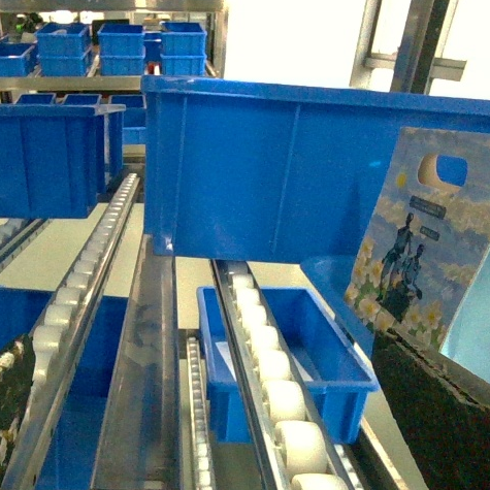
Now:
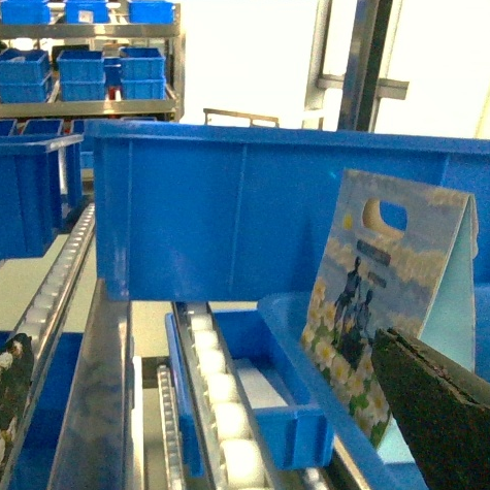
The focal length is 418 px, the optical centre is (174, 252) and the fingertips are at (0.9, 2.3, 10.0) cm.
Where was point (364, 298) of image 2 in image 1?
[414, 252]
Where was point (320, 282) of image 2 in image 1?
[368, 240]
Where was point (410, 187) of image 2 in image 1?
[472, 138]
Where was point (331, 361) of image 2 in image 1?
[375, 316]
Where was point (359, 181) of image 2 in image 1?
[417, 137]
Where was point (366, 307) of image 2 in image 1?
[416, 261]
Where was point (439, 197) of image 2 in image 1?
out of view
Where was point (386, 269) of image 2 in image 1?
[440, 222]
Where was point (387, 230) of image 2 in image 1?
[443, 185]
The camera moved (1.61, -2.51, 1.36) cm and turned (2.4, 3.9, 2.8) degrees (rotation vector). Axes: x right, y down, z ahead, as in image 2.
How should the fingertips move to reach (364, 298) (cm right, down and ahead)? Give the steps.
In image 1: (414, 252)
Lens distortion: small
With the camera's turn undone = (414, 252) rotated by (-2.4, -3.9, -2.8) degrees = (378, 259)
Disparity in y = 259 − 298 = -39 px
Pixels from centre = 259 − 252 = 7 px
Depth = (focal length × move down − pixels from centre × move ahead) / disparity = (418 × (-2.51) − 7 × 1.36) / (-39) = (-1049.18 − 9.52) / (-39) = -1058.7 / (-39) = 27.1 cm
Right of the camera = (x − centre x) × depth / focal length = (364 − 174) × 27.1 / 418 = 12.3 cm
Down from the camera = (y − centre y) × depth / focal length = (298 − 252) × 27.1 / 418 = 3.0 cm
Offset = (right, down, depth) − fingertips = (12.3, 3.0, 27.1) − (0.9, 2.3, 10.0) = (11.4, 0.7, 17.1) cm
Would closing now pinch that exact spot? no
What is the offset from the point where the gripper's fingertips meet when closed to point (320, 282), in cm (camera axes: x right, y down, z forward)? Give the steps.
In image 1: (368, 240)
Lens distortion: small
With the camera's turn undone = (368, 240) rotated by (-2.4, -3.9, -2.8) degrees = (334, 249)
Disparity in y = 249 − 282 = -33 px
Pixels from centre = 249 − 252 = -3 px
Depth = (focal length × move down − pixels from centre × move ahead) / disparity = (418 × (-2.51) − (-3) × 1.36) / (-33) = (-1049.18 − (-4.08)) / (-33) = -1045.1 / (-33) = 31.7 cm
Right of the camera = (x − centre x) × depth / focal length = (320 − 174) × 31.7 / 418 = 11.1 cm
Down from the camera = (y − centre y) × depth / focal length = (282 − 252) × 31.7 / 418 = 2.3 cm
Offset = (right, down, depth) − fingertips = (11.1, 2.3, 31.7) − (0.9, 2.3, 10.0) = (10.2, 0.0, 21.7) cm
Would closing now pinch that exact spot? no
